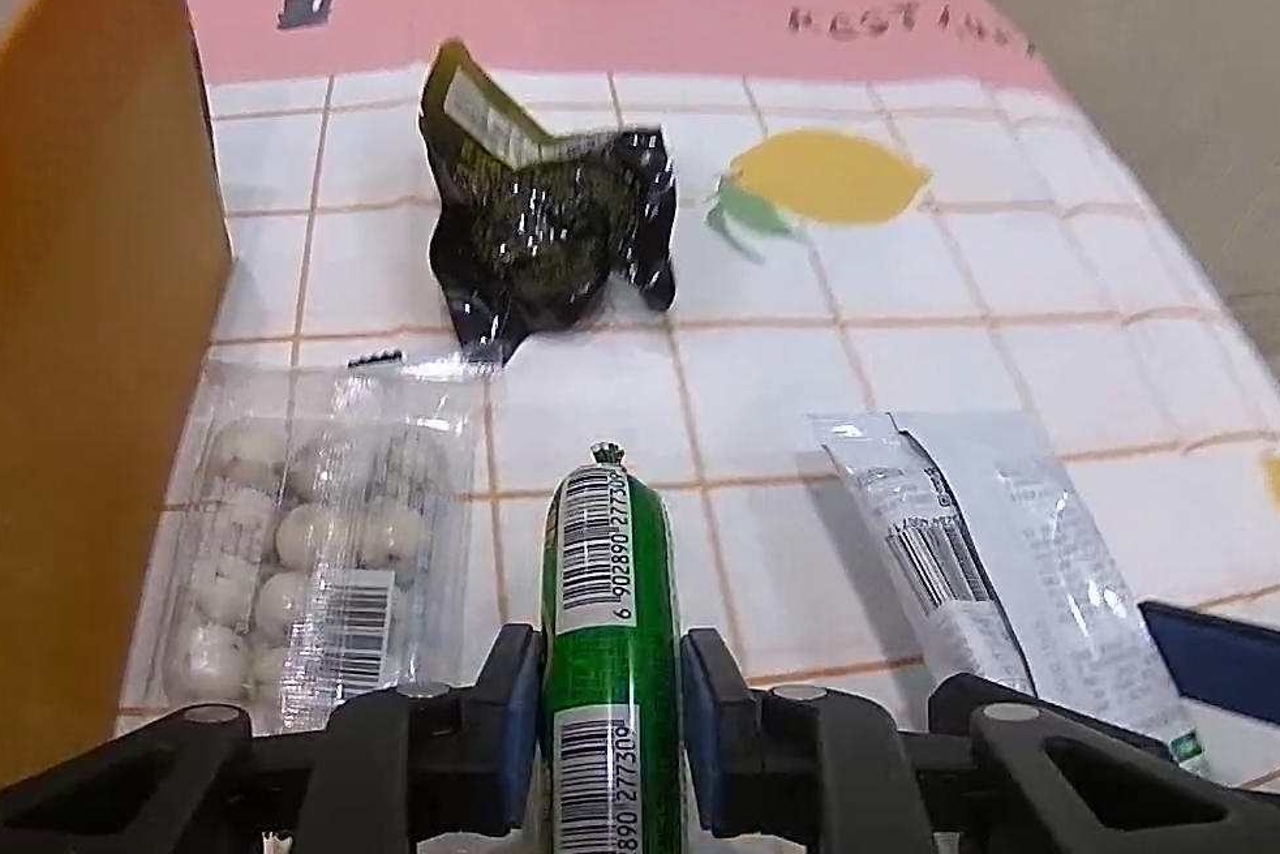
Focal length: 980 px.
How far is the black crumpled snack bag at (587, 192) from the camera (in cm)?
24.8
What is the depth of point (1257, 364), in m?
0.275
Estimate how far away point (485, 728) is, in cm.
10.5
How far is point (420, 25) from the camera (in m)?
0.330
